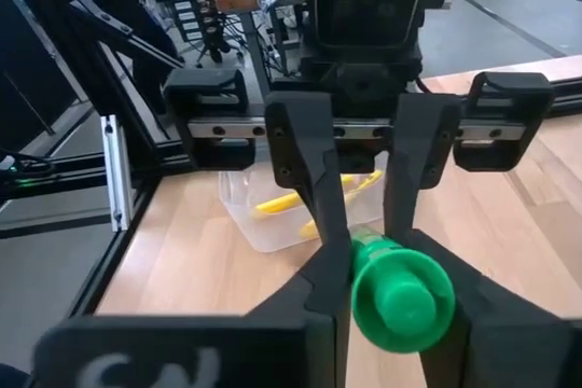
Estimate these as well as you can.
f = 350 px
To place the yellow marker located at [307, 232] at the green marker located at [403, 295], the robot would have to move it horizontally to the right in the image.
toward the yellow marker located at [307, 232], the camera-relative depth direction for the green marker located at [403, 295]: farther
